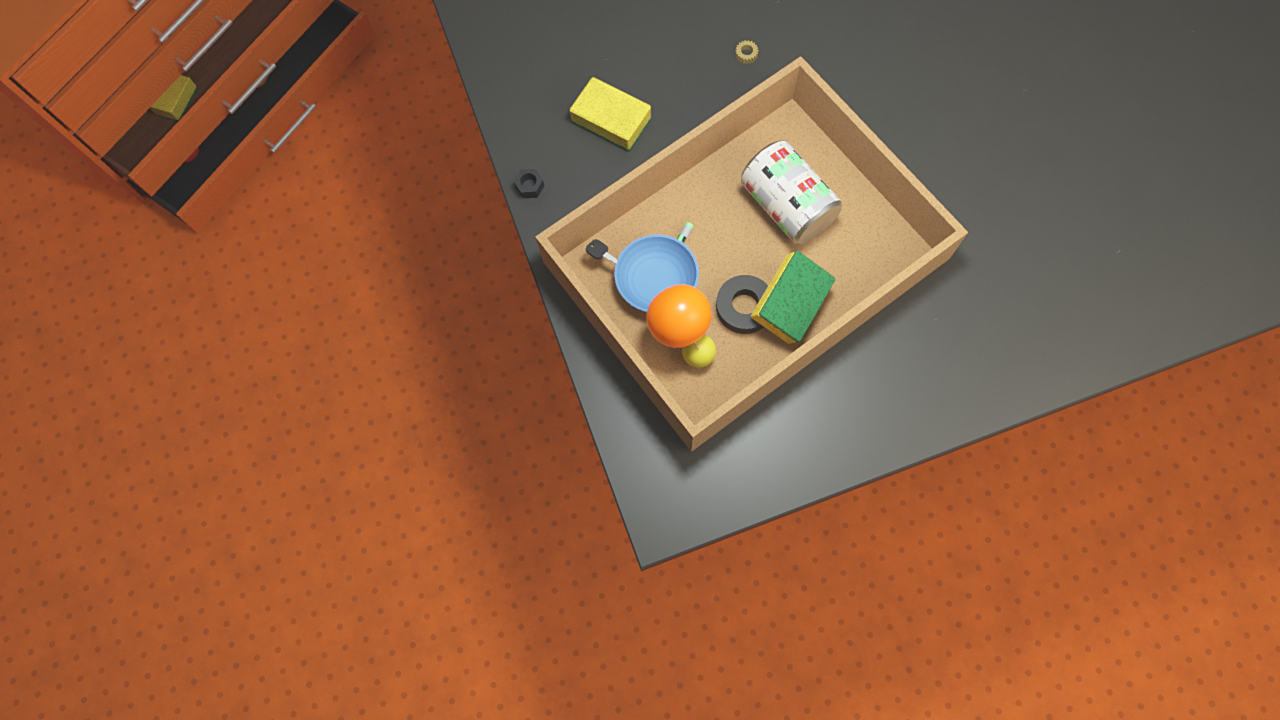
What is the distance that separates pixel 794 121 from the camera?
1.221m

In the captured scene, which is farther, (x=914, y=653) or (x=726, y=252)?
(x=914, y=653)

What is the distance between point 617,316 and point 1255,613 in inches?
53.75

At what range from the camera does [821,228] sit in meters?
1.151

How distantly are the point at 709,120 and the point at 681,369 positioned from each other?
303mm

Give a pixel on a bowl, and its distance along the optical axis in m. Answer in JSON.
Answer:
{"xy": [654, 268], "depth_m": 1.159}

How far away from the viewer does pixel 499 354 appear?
1894 millimetres

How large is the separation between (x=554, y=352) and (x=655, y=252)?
0.764 m

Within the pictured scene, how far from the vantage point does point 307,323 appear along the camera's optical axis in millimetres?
1925

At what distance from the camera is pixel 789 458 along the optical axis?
3.579 feet

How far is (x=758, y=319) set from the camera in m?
1.103

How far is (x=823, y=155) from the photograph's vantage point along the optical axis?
1.205 m

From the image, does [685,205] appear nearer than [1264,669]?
Yes

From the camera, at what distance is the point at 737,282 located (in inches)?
44.69

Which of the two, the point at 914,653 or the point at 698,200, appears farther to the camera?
the point at 914,653

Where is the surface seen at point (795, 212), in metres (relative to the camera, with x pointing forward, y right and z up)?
(1.111, 0.183, 0.173)

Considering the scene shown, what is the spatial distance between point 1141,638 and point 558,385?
116.6cm

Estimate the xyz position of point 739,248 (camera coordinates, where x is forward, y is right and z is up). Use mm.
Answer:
(1169, 123, 138)
